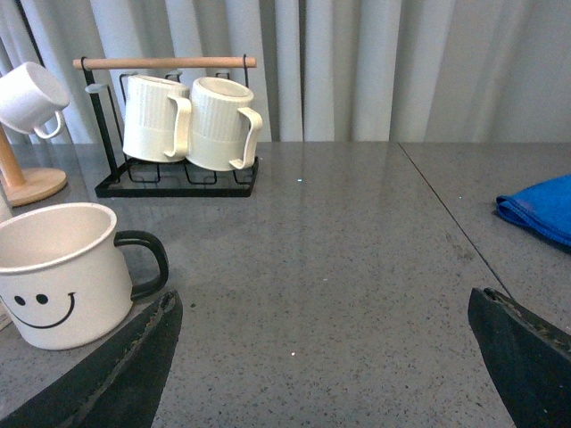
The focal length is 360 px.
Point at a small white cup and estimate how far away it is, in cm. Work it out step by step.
Pixel: (157, 109)
Edge pixels: (154, 161), (159, 79)
Apparent size = √((159 − 154)² + (161 − 79)²) = 82 px
Real size ≈ 10.1 cm
Distance from the camera = focal length × real size ÷ apparent size = 360 × 10.1 ÷ 82 = 44.3 cm
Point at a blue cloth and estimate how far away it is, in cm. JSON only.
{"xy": [540, 207], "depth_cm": 42.9}
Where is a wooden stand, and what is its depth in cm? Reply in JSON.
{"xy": [32, 185], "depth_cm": 52.3}
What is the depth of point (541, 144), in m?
0.698
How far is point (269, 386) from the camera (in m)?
0.251
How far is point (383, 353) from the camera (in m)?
0.273
